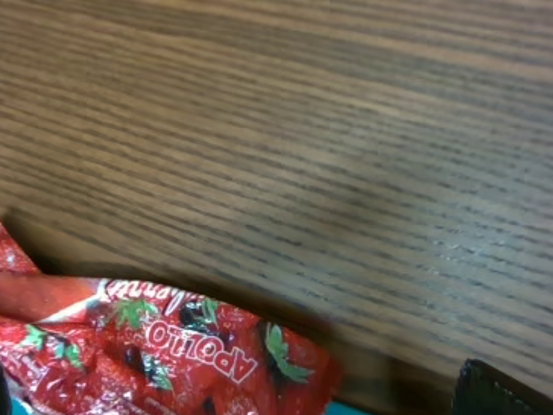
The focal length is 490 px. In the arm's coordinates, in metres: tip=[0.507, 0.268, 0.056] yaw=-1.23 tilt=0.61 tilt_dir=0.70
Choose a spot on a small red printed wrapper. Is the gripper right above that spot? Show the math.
Small red printed wrapper: pixel (176, 386)
Going straight down, the gripper lands at: (262, 354)
Gap right in the picture ≈ -0.025 m
Gap up in the picture ≈ -0.010 m
Picture right, in the arm's axes = (cos(yaw), sin(yaw)) = (cos(-1.23), sin(-1.23)) = (0.334, -0.942)
Picture up, in the arm's axes = (-sin(yaw), cos(yaw)) = (0.942, 0.334)
Move = gap right × picture right + gap up × picture up = -0.025 × (0.334, -0.942) + (-0.010) × (0.942, 0.334) = (-0.018, 0.020) m
New position = tip + move = (0.507, 0.268) + (-0.018, 0.020) = (0.489, 0.288) m
Length of the move = √((-0.018)² + 0.020²) = 0.027 m
Lined up (within 0.02 m)? 0.027 ≥ 0.02, so no
